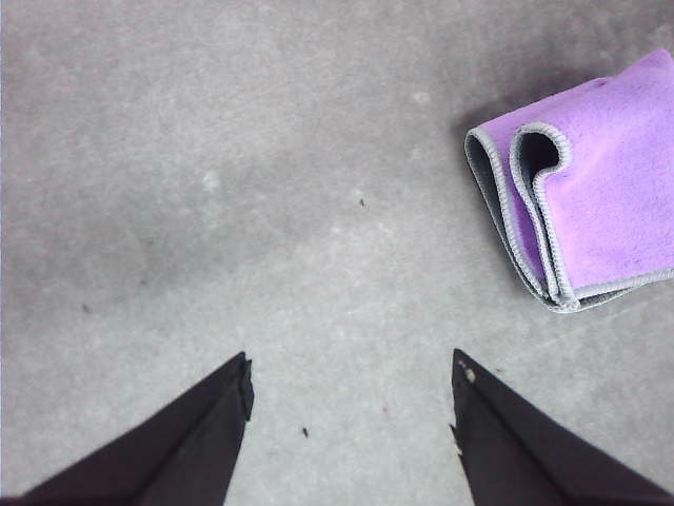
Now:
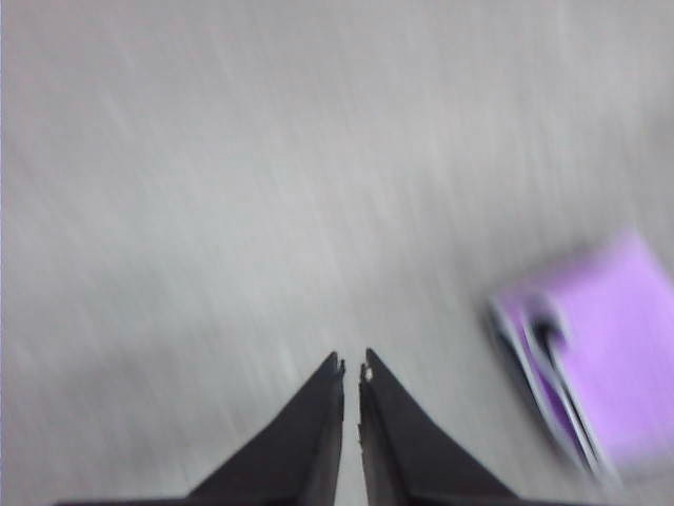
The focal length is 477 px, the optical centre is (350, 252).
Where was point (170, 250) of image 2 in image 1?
[52, 45]
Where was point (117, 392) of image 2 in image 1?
[1, 234]
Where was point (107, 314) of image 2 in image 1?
out of view
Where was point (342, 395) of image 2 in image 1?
on the gripper
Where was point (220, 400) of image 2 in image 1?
[137, 246]
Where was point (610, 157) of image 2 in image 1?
out of view
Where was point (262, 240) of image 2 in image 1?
[183, 38]
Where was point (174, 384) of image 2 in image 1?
[75, 226]
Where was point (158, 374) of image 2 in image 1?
[53, 213]
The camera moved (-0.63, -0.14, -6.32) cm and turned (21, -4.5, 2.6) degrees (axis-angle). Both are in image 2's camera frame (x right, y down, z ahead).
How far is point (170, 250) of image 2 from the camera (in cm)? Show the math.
Same point in image 1: (52, 45)
Lens distortion: small
Without the rotation = (52, 45) rotated by (-21, 4.5, -2.6) degrees = (118, 247)
Parallax in x = 118 - 170 = -52 px
Pixels from centre = 118 - 350 = -232 px
Depth = (focal length * move right - pixels from centre * move ahead) / parallax = (477 * (-0.63) - (-232) * (-6.32)) / (-52) = (-300.51 - 1466.24) / (-52) = -1766.75 / (-52) = 34.0 cm
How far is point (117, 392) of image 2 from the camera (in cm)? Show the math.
Same point in image 1: (1, 234)
Lens distortion: small
Without the rotation = (1, 234) rotated by (-21, 4.5, -2.6) degrees = (41, 427)
Parallax in x = 41 - 117 = -76 px
Pixels from centre = 41 - 350 = -309 px
Depth = (focal length * move right - pixels from centre * move ahead) / parallax = (477 * (-0.63) - (-309) * (-6.32)) / (-76) = (-300.51 - 1952.88) / (-76) = -2253.39 / (-76) = 29.6 cm
